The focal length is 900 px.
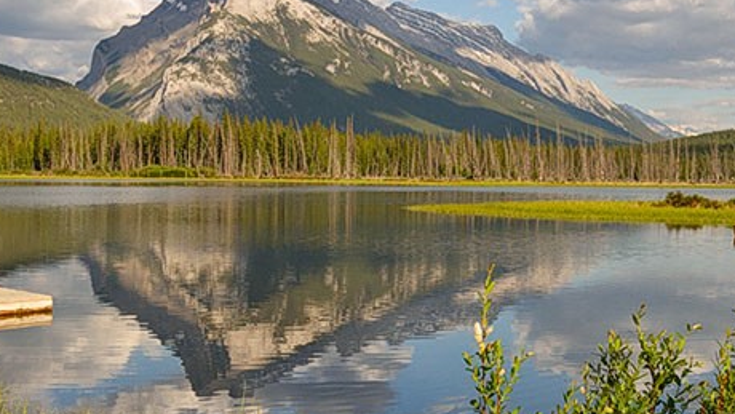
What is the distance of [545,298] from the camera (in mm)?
32462

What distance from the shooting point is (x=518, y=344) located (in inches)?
921

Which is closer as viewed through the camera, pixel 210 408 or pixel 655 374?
pixel 655 374

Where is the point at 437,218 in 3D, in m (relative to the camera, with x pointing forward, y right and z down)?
(77.79, 6.07, 1.04)

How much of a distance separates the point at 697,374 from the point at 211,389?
1032 cm

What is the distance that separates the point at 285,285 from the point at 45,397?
711 inches

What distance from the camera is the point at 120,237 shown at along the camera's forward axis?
178ft

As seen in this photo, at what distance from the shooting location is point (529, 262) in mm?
44087

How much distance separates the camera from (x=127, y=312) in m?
28.5

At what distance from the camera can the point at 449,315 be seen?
28576 mm

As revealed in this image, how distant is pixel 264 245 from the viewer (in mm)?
51455

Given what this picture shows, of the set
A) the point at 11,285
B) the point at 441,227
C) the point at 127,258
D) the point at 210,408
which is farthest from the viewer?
the point at 441,227

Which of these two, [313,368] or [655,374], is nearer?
[655,374]

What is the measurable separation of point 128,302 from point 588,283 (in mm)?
18126

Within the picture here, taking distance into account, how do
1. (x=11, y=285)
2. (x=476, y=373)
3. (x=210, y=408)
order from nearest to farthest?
(x=476, y=373) → (x=210, y=408) → (x=11, y=285)

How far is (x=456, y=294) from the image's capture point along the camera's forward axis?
3290cm

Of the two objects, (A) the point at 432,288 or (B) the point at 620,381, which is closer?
(B) the point at 620,381

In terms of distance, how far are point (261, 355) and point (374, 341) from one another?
11.5 ft

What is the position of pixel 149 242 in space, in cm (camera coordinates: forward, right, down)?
(5140, -1245, 206)

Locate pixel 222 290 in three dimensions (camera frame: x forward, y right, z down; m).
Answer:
(33.65, -5.42, 3.15)

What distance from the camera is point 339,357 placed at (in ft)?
72.7

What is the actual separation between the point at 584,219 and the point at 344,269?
4287cm

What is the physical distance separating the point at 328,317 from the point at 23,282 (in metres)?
13.5
